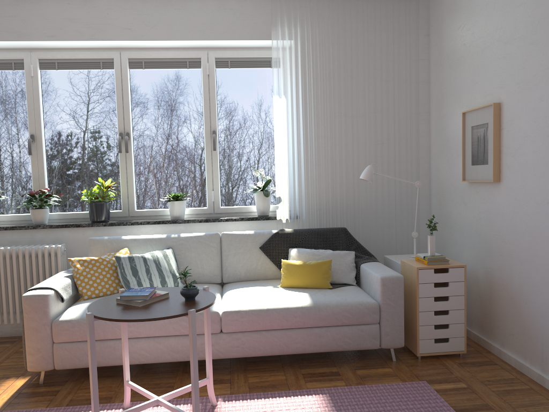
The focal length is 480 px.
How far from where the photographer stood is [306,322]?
310 cm

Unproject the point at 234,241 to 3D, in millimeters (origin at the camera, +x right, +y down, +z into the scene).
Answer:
(-325, 219, 3814)

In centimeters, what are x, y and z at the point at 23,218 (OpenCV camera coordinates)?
(-221, 4, 419)

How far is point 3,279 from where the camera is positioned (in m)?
3.79

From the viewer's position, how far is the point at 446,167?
13.0 feet

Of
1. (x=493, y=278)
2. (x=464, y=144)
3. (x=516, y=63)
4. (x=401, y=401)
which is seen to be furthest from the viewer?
(x=464, y=144)

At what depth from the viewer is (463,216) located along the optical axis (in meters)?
3.71

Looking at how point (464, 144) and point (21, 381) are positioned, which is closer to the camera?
point (21, 381)

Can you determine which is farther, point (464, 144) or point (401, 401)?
point (464, 144)

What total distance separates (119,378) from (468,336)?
257 centimetres

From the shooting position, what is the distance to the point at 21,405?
275 centimetres

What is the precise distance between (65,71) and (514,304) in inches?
158

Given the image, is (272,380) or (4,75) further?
(4,75)

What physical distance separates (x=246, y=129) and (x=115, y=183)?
50.5 inches

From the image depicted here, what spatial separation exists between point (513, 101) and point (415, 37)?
1.39 meters

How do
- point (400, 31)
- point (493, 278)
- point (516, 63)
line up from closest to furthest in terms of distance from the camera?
point (516, 63) < point (493, 278) < point (400, 31)

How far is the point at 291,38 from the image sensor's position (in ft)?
13.1

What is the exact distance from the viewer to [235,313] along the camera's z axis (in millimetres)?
3055

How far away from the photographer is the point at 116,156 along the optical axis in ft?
14.0

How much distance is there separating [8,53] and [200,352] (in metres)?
3.08

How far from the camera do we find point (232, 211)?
4362 mm

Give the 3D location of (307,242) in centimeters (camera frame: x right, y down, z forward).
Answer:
(27, 23, 384)

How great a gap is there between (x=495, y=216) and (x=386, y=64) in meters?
1.64
